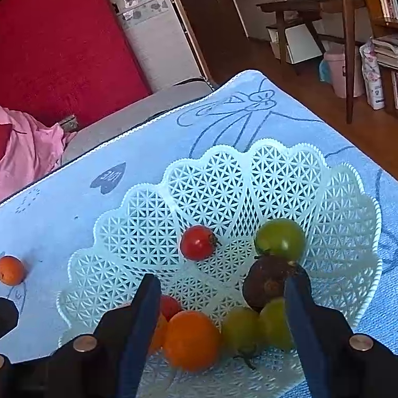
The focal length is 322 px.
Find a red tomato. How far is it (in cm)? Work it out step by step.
Location: (198, 241)
Endpoints: (191, 260), (203, 226)
Size in pixels = √((203 − 191)² + (260 − 226)²) = 36 px
Real size ≈ 2.9 cm
Depth = focal length × real size ÷ size in pixels = 322 × 2.9 ÷ 36 = 25.9 cm
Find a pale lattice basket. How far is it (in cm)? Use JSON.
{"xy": [223, 184], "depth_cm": 27.7}
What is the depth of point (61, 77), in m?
2.721
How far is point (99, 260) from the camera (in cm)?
24.1
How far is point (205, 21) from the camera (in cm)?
483.0
